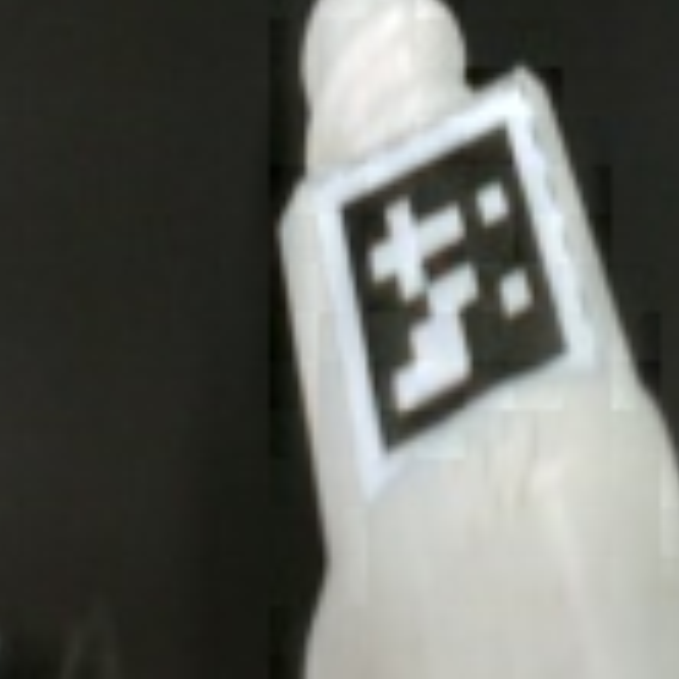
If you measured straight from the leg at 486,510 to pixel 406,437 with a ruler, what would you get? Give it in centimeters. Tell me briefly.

I get 1.1 centimeters.

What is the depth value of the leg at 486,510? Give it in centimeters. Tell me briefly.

Estimated at 8.7 centimeters.

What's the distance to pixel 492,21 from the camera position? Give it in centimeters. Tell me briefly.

15.0 centimeters.

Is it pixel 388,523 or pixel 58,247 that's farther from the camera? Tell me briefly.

Pixel 58,247 is farther.

